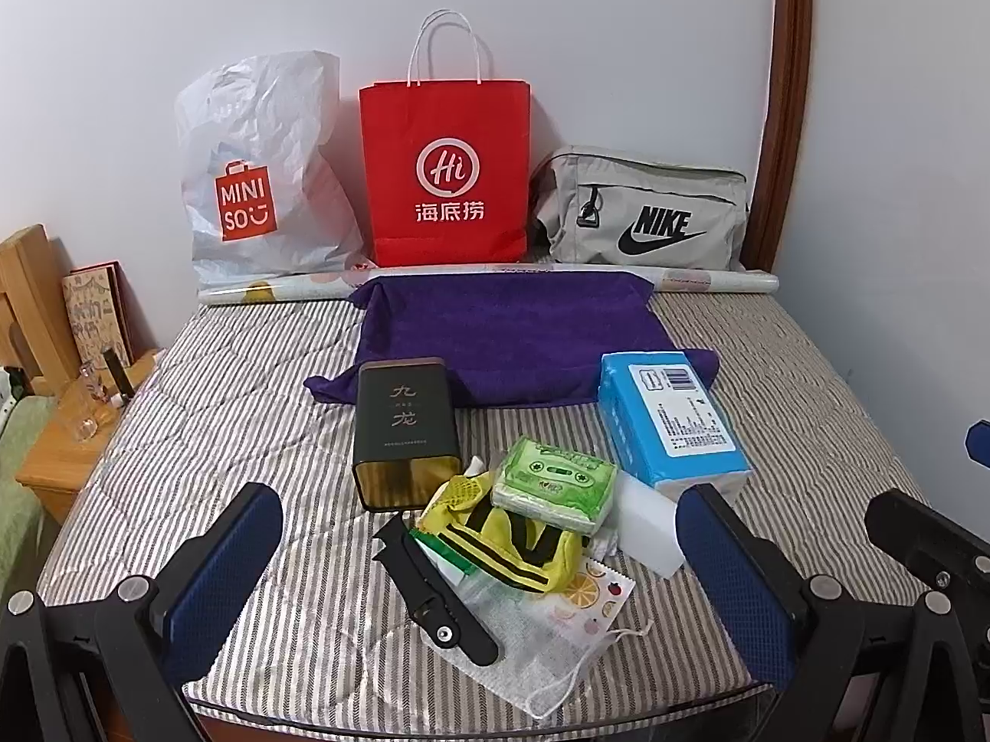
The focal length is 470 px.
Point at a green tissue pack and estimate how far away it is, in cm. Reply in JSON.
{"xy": [541, 482], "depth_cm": 29.8}
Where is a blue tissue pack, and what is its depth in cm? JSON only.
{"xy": [669, 430], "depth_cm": 35.2}
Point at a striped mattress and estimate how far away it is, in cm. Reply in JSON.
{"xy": [324, 655], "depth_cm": 25.7}
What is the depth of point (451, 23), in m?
0.584
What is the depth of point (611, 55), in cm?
63.0
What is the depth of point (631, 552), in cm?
32.0
